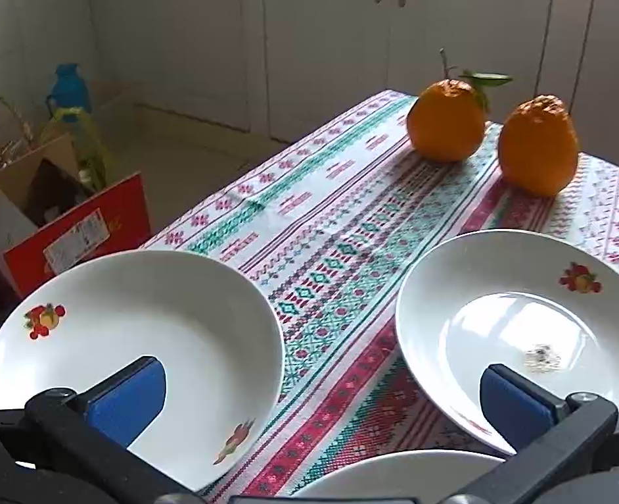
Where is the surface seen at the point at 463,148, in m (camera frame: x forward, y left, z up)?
(0.445, -0.147, 0.099)

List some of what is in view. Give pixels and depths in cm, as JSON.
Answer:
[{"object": "table", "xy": [328, 222], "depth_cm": 39.4}]

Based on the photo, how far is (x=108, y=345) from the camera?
291 mm

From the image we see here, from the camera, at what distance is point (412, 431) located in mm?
249

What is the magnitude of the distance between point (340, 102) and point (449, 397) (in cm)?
111.3

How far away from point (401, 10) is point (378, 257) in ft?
2.89

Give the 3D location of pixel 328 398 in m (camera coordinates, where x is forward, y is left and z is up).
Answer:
(0.268, -0.010, -0.082)

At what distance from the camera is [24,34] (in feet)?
4.57

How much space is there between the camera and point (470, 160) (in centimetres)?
47.5

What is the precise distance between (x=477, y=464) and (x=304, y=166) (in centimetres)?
32.0

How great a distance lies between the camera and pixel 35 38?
1.43 metres

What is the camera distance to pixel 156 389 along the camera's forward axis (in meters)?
0.12

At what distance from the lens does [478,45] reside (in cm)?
97.2

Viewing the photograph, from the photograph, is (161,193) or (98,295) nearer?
(98,295)

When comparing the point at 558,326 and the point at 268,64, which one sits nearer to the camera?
the point at 558,326

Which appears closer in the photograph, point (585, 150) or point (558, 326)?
point (558, 326)

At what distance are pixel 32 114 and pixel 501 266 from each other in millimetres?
1748

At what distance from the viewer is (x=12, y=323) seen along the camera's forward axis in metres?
0.27
